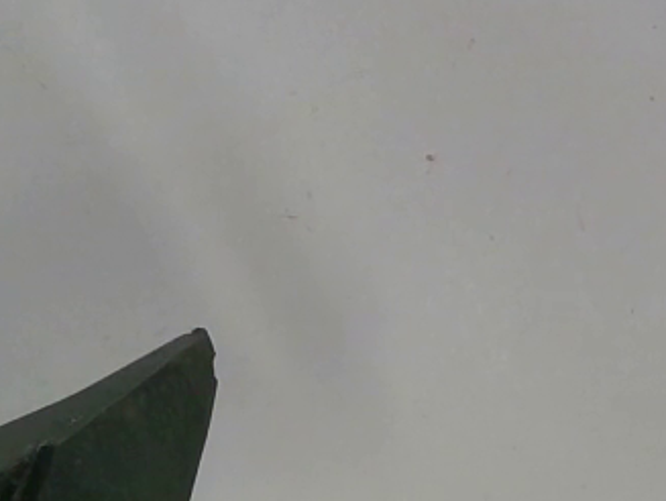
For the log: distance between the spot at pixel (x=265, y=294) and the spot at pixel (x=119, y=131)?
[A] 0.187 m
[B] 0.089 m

B

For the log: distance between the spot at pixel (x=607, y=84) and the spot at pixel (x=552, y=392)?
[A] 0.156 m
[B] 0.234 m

A

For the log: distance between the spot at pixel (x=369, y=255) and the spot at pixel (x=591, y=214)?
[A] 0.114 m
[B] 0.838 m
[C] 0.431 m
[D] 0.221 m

A

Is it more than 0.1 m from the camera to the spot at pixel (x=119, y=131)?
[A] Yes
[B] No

A

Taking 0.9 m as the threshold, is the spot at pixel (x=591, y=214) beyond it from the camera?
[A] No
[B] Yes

A

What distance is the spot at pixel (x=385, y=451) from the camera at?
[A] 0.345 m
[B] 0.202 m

A

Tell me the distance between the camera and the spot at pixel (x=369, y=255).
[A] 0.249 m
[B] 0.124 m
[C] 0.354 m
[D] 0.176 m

C

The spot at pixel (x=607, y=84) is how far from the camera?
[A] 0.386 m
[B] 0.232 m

A

